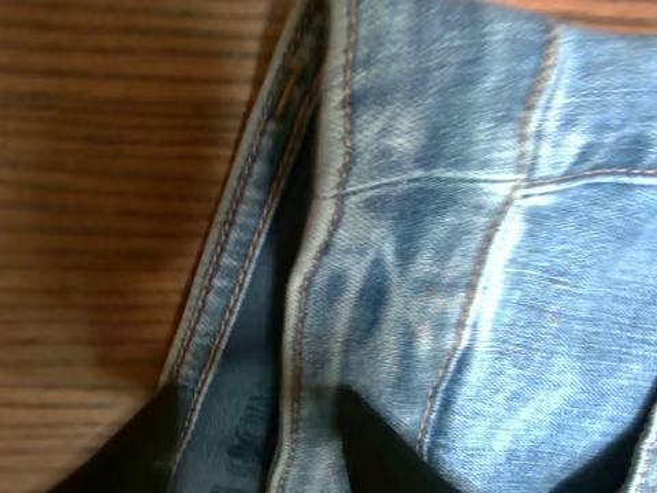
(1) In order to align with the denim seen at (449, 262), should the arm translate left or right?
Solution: Right!
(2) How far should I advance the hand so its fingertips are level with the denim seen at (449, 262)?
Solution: Close to 1.1 centimetres.
